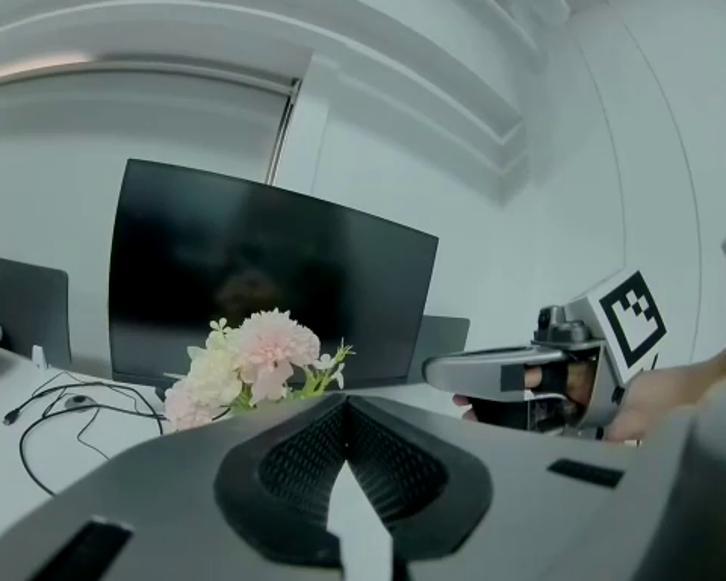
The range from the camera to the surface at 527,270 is 878 millimetres.
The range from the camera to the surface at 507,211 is 979 millimetres.
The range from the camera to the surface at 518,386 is 133 millimetres.
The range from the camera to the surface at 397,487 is 68 millimetres.
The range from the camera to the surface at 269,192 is 319 millimetres.
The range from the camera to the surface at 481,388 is 145 millimetres.
